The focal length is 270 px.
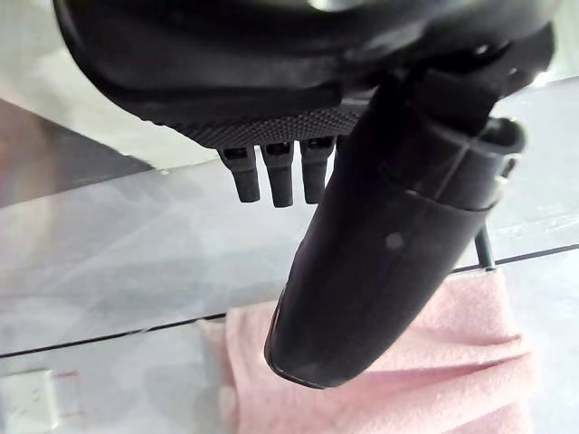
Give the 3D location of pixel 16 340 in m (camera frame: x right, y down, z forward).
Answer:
(-0.393, 0.154, 0.369)

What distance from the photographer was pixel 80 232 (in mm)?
377

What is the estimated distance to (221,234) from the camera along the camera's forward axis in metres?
0.367

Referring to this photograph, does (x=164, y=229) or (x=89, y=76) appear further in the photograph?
(x=164, y=229)

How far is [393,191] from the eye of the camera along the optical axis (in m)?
0.044

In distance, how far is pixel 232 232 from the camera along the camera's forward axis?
36.6 cm

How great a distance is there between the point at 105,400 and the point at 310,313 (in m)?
0.448

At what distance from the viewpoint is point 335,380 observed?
0.238 feet

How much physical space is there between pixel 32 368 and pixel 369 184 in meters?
0.533

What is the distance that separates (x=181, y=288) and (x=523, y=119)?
0.503m

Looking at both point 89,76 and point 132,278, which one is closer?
point 89,76

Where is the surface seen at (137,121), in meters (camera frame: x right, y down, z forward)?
(-0.147, -0.095, 0.245)

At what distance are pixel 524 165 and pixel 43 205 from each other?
2.133ft

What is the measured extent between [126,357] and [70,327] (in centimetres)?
8.9

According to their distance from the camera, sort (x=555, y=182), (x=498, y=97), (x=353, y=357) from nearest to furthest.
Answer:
(x=498, y=97), (x=353, y=357), (x=555, y=182)

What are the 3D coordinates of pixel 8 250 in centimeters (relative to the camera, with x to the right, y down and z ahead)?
(-41.3, 3.1, 37.9)

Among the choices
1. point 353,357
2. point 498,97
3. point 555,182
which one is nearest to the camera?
point 498,97

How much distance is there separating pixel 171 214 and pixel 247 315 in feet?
0.569

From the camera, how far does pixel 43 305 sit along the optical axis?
37.2 centimetres

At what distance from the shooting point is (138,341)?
1.190 feet

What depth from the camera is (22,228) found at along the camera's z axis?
38.0cm

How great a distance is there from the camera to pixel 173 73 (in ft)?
0.153

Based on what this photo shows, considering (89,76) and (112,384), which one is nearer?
(89,76)
